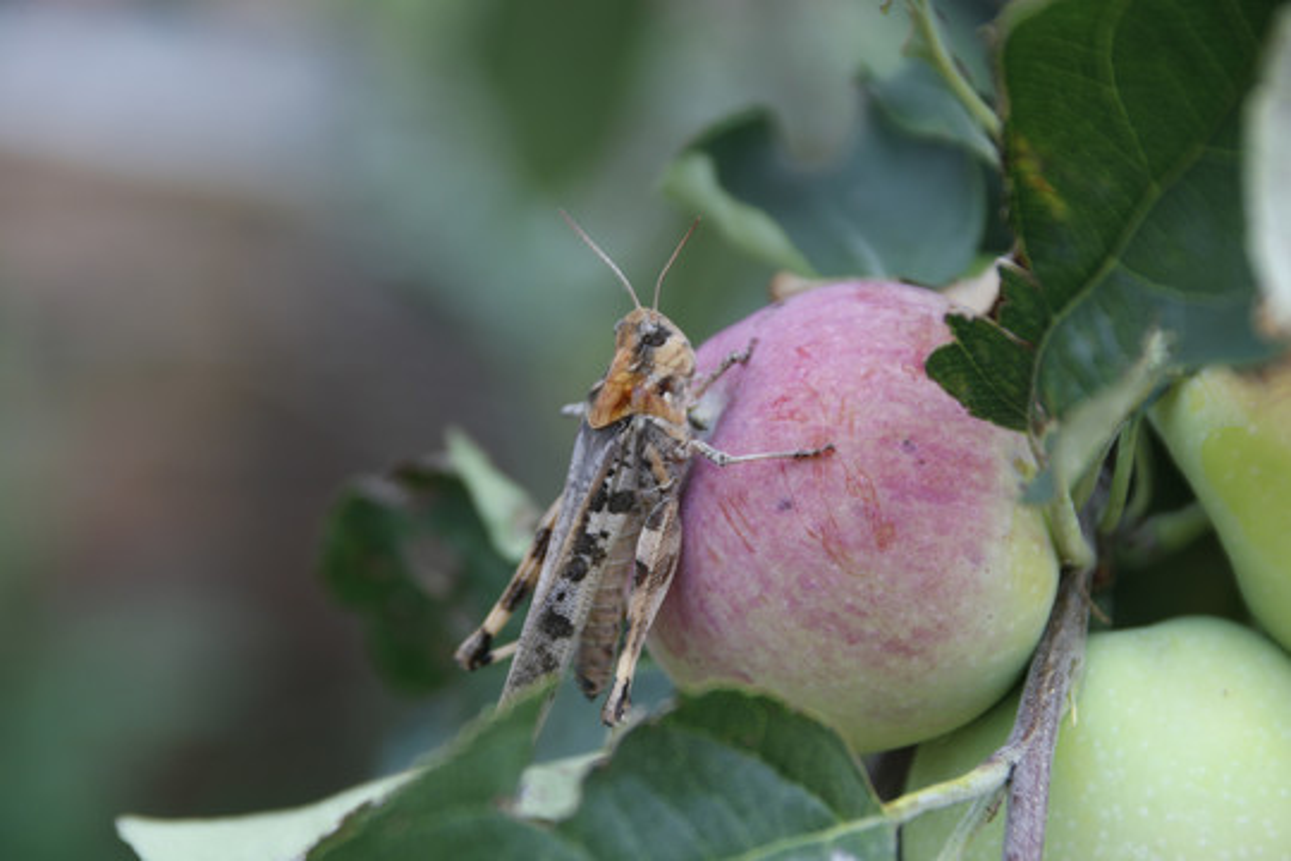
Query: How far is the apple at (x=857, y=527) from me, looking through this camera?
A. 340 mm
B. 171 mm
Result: B.
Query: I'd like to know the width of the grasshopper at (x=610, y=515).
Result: 12 mm
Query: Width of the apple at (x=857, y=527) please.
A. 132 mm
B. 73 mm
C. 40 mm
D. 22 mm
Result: C.
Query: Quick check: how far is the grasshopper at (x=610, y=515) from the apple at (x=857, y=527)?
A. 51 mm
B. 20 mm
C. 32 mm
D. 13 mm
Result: C.
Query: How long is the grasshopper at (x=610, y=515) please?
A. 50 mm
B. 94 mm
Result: A.
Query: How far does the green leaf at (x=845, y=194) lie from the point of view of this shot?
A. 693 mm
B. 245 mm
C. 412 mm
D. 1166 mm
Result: B.
